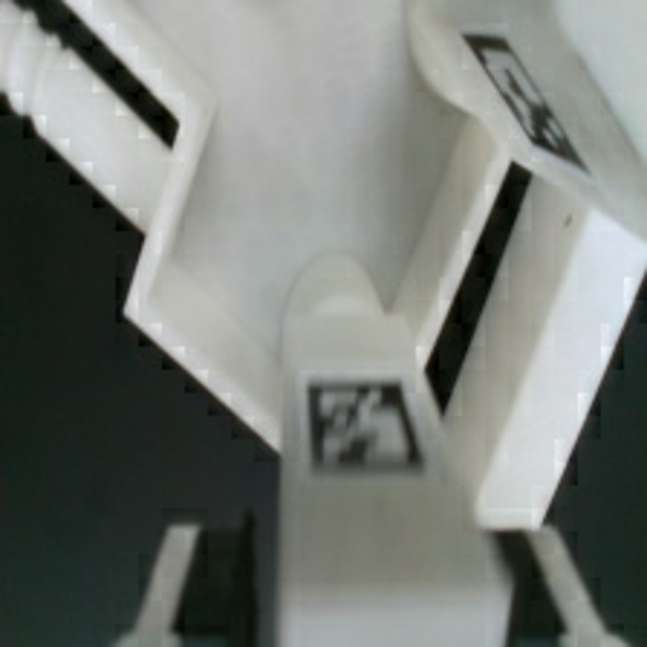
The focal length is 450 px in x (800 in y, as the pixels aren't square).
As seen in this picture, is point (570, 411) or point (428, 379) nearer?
point (570, 411)

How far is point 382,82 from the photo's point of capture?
0.133 meters

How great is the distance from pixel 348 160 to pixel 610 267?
0.238 ft

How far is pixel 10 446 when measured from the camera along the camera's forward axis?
145mm

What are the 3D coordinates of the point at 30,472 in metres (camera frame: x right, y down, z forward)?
(-0.096, 0.028, 0.147)

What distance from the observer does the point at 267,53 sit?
129 mm

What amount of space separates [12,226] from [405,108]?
0.116 metres

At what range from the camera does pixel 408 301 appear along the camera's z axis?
138 mm

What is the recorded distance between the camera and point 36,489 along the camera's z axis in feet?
0.487

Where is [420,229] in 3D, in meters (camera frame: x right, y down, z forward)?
(0.029, -0.016, 0.142)

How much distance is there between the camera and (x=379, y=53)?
0.432 feet

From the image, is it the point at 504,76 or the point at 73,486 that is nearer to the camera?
the point at 504,76

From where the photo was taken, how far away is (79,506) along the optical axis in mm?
151

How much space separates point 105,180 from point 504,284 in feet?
0.380

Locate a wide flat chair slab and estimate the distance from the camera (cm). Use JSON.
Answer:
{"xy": [319, 160], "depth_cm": 13.6}

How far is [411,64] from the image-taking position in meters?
0.133

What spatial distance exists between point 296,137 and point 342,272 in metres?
0.026

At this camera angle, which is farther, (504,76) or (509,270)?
(509,270)
